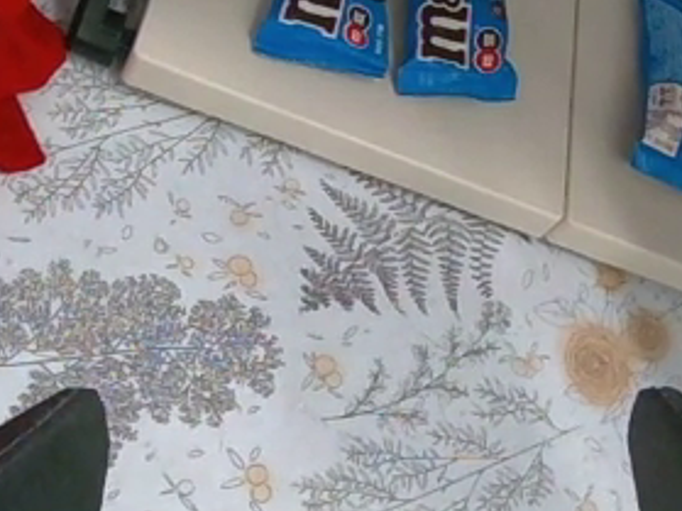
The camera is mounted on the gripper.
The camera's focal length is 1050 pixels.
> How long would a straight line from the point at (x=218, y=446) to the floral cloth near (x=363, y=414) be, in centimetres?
7.0 cm
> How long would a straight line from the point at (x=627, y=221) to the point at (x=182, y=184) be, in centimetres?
23.4 cm
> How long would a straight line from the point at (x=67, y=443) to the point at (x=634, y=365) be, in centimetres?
46.5 cm
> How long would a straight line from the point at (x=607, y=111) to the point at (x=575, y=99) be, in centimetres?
2.1 cm
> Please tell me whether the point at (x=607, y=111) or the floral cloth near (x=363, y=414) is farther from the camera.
the point at (x=607, y=111)
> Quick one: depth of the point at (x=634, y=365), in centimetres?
55.3 cm
